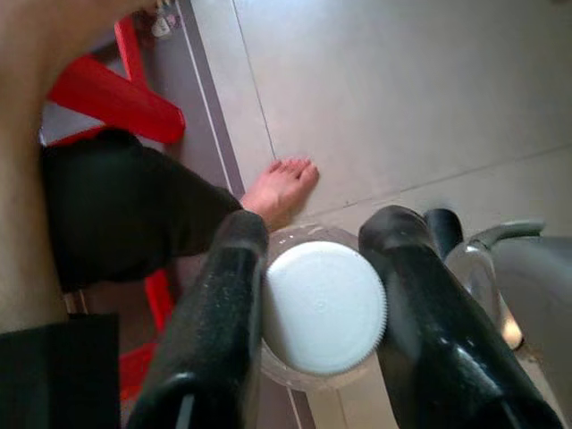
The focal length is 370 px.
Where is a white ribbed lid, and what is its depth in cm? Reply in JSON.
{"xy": [324, 307], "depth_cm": 7.4}
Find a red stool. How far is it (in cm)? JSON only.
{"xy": [112, 97], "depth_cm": 53.1}
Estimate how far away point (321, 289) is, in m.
0.07
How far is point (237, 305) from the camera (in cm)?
6.2
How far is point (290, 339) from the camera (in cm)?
7.4
